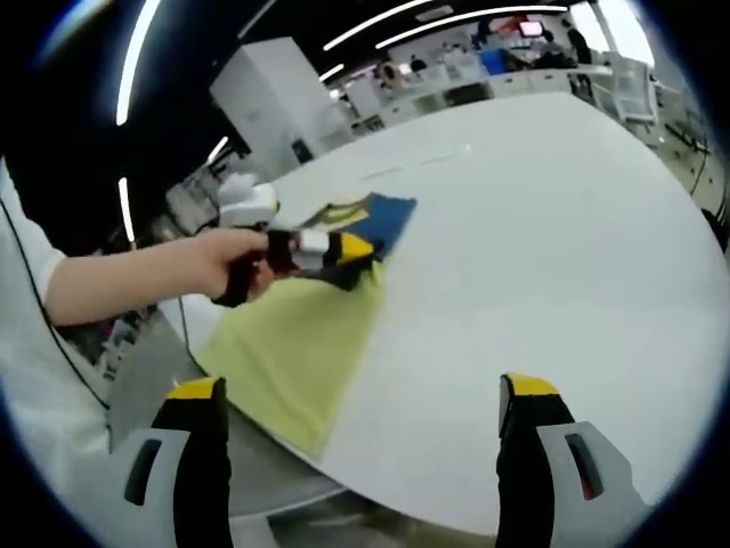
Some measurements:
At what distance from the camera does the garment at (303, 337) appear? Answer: 29.0 centimeters
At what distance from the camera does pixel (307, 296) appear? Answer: 34.9 centimeters
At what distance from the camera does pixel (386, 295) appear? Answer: 27.3 centimeters
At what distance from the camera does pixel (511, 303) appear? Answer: 18.4 centimeters
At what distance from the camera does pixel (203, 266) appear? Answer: 19.8 centimeters
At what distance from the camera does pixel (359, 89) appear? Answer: 201.7 centimeters
